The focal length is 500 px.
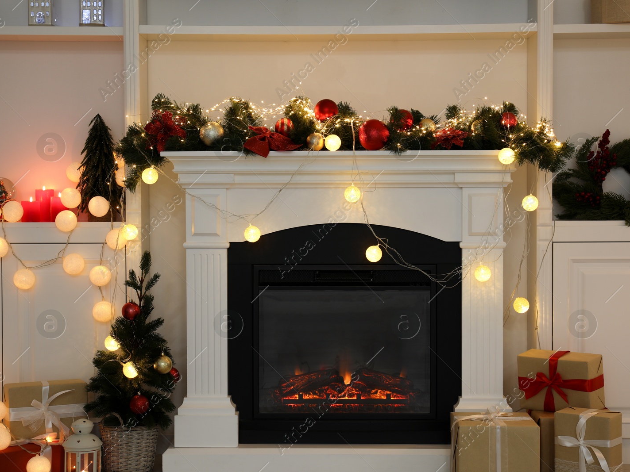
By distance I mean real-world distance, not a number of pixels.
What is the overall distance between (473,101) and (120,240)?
6.36 ft

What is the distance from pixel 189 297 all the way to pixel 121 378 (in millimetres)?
484

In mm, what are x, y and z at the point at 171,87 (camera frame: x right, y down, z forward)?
(-764, -791, 2671)

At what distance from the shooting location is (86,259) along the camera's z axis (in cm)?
252

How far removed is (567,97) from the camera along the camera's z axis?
105 inches

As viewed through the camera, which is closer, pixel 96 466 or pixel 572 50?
pixel 96 466

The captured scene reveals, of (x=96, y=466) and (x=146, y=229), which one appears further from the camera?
(x=146, y=229)

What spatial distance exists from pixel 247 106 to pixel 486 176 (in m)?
1.14

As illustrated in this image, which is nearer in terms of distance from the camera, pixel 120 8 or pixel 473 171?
pixel 473 171

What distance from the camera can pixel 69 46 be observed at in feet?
8.96

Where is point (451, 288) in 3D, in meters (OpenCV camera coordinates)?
(0.64, 0.25, 2.36)

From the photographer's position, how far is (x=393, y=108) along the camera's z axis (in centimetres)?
232

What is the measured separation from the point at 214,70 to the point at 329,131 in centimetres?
84

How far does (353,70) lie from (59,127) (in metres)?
1.62

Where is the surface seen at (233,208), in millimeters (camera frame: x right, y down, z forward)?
(-382, -129, 2357)

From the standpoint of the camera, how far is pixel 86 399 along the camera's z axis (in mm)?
2448

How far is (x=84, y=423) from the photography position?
2219 millimetres

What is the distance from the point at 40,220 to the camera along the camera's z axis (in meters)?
2.55

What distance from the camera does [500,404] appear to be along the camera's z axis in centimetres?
231

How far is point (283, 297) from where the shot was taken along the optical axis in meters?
2.41

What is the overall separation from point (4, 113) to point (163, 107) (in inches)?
41.3
